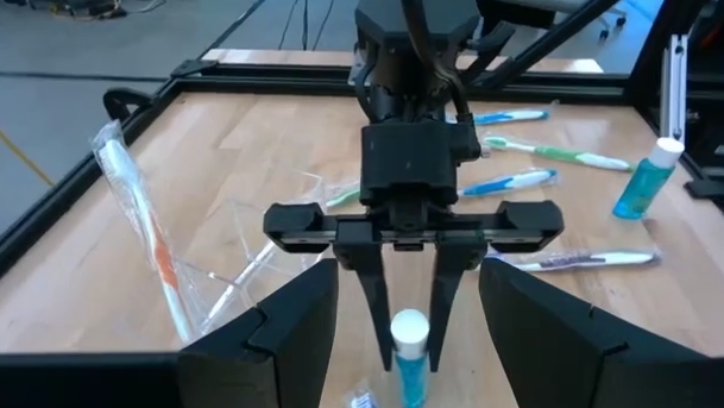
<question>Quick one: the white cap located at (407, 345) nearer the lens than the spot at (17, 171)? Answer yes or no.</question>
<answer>Yes.</answer>
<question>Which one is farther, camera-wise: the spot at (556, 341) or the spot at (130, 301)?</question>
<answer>The spot at (130, 301).</answer>
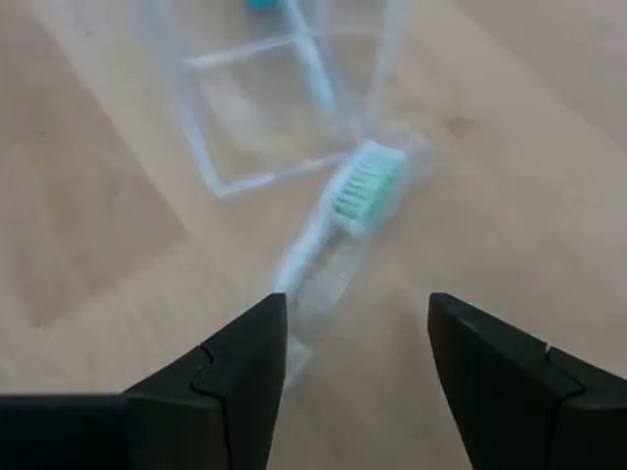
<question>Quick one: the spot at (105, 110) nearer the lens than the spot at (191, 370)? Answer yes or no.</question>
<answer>No.</answer>
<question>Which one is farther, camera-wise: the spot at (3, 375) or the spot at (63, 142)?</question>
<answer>The spot at (63, 142).</answer>
